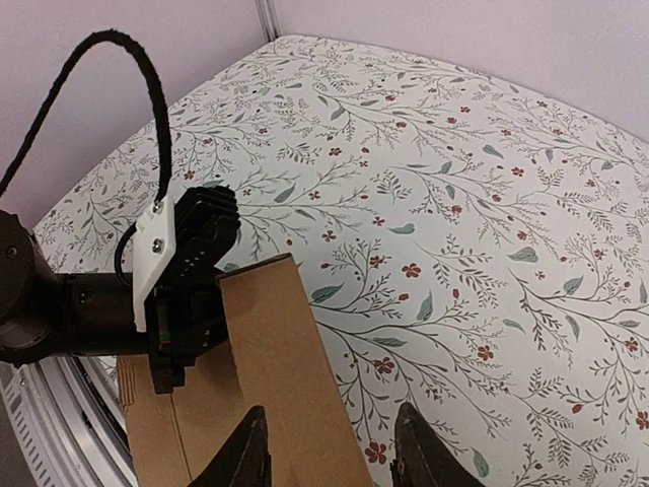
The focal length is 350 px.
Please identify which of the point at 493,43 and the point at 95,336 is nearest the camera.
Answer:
the point at 95,336
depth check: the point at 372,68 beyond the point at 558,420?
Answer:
yes
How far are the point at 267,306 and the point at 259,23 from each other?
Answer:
79.3 cm
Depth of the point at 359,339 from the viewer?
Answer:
29.1 cm
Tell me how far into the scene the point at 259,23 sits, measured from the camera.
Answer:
72.6 cm
